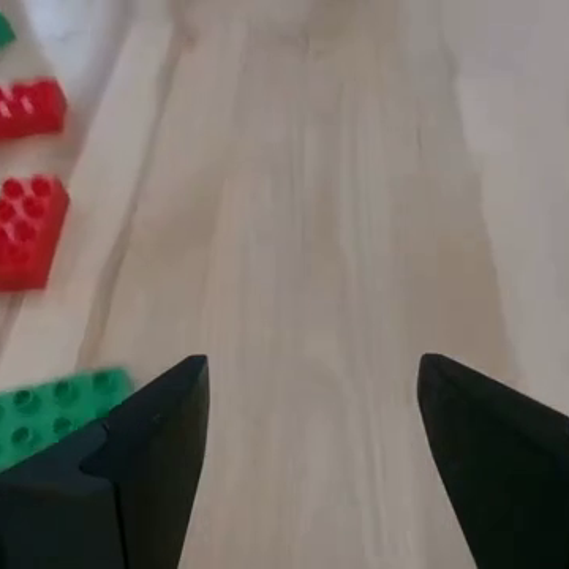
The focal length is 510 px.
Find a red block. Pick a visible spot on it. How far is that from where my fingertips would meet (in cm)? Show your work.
Where the fingertips would meet: pixel (310, 375), depth ≈ 10.9 cm
Red block: pixel (13, 258), depth ≈ 24.5 cm
Forward = object depth - fingertip depth = 24.5 - 10.9 = 13.6 cm
Right of the fingertips ≈ -12.9 cm
Down from the fingertips ≈ -3.3 cm
Straight-line distance = √(forward² + right² + down²) = √(13.6² + (-12.9)² + (-3.3)²) = 19.0 cm
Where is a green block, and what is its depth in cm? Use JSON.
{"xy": [24, 419], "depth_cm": 20.0}
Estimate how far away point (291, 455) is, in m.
0.202
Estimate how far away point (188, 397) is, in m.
0.085
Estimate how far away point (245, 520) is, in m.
0.190
